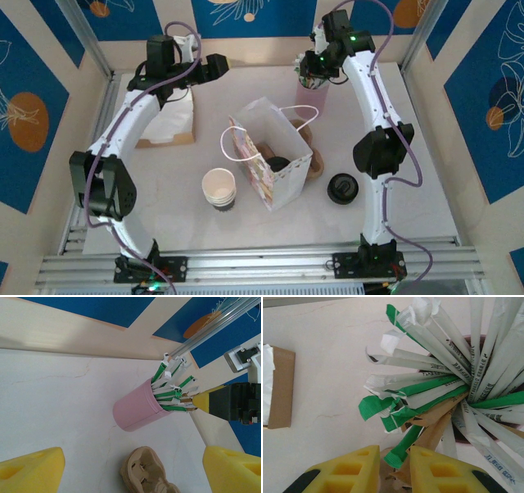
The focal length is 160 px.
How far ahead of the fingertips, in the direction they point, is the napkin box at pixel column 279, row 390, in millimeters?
285

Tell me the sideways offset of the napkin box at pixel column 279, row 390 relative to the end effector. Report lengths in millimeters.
left: 285

